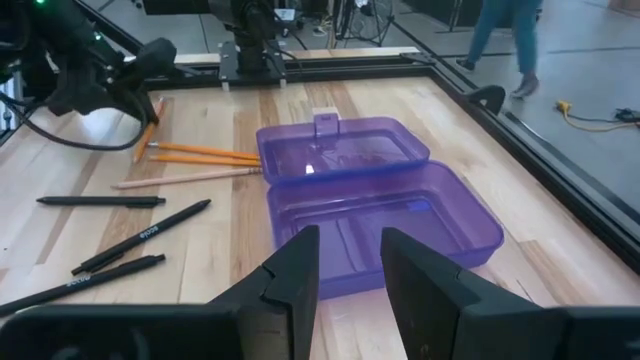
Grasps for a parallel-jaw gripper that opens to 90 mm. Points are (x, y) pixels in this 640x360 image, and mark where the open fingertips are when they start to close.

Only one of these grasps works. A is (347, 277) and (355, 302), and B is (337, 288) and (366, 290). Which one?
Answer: A

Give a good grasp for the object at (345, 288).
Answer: [[325, 269], [380, 310]]

